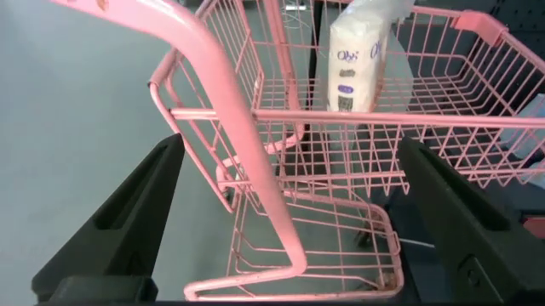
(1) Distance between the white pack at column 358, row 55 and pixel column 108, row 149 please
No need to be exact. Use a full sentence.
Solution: Measured point to point, the white pack at column 358, row 55 and pixel column 108, row 149 are 47 inches apart.
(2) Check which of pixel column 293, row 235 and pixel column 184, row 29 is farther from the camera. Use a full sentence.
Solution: Between pixel column 293, row 235 and pixel column 184, row 29, the greater distance from the camera belongs to pixel column 293, row 235.
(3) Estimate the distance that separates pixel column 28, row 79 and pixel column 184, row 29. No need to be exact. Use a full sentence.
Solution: Taking depth into account, pixel column 28, row 79 and pixel column 184, row 29 are 74 inches apart.
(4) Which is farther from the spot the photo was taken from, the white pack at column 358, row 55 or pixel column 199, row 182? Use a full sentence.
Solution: Of the white pack at column 358, row 55 and pixel column 199, row 182, the one with the larger depth is pixel column 199, row 182.
